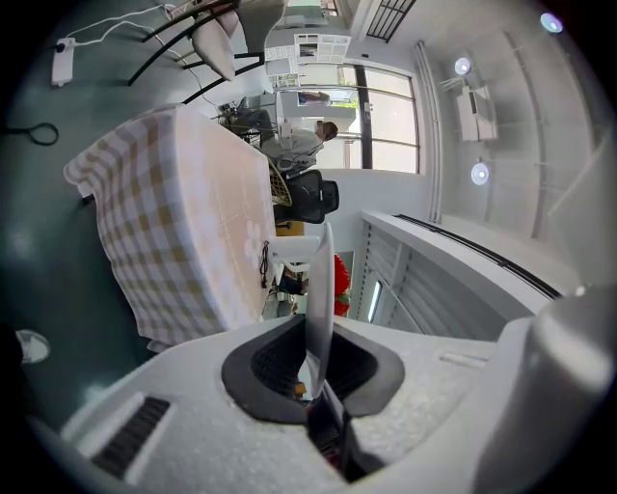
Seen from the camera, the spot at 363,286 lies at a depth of 4812 mm.
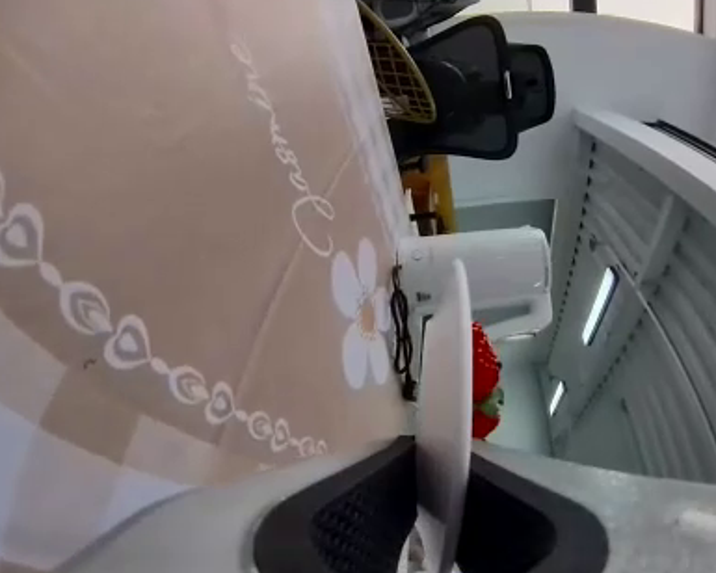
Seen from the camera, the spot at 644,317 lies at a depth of 1946 mm.
